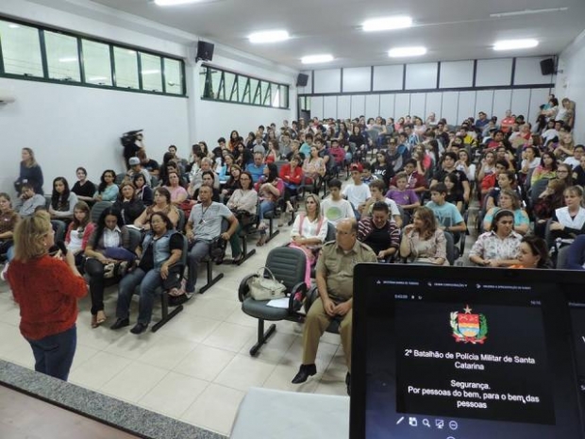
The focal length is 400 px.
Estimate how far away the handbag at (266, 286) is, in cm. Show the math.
Edges: (247, 285), (284, 285)
Actual size ~ 32.1 cm
Size in the image = 284 - 247 = 37 px
Depth = focal length * actual size / size in the image = 400 * 32.1 / 37 = 347.0 cm
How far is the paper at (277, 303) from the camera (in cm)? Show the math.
Edges: (266, 304), (289, 304)
Actual size ~ 19.4 cm
Size in the image = 289 - 266 = 23 px
Depth = focal length * actual size / size in the image = 400 * 19.4 / 23 = 337.4 cm
